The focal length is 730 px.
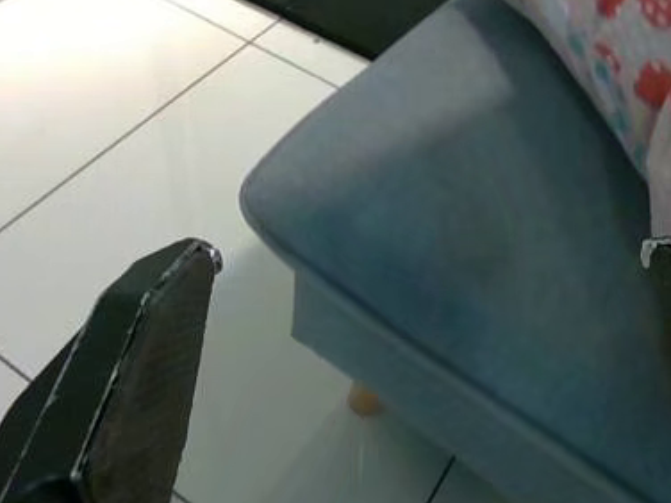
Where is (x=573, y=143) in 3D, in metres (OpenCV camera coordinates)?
(0.158, -0.071, 0.470)

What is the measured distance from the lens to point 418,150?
471 mm

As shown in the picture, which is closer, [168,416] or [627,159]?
[168,416]

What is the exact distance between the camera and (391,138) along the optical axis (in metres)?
0.478

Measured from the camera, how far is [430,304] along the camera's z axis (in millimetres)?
423

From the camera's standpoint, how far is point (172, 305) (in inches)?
3.69

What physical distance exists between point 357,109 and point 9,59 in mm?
728

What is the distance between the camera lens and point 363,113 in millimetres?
492

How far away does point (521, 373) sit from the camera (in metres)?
0.406

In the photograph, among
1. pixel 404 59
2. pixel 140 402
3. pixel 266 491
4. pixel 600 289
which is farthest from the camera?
pixel 266 491

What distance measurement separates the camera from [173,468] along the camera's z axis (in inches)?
3.76

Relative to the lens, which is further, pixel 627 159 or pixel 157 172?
pixel 157 172

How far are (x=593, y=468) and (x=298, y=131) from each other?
275 mm

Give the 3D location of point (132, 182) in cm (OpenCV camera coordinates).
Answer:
(-24.9, -8.7, 92.0)

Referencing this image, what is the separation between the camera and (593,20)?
422 mm

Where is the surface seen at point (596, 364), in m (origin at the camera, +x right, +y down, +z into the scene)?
(0.144, 0.062, 0.399)

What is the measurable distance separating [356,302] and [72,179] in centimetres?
58.8

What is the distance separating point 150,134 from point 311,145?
0.546 metres

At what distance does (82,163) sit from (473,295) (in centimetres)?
66.1

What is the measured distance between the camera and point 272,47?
3.562 ft

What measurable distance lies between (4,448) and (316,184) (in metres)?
0.392

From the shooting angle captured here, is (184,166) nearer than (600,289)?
No

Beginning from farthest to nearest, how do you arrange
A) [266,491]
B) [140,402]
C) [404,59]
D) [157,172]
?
[157,172]
[266,491]
[404,59]
[140,402]
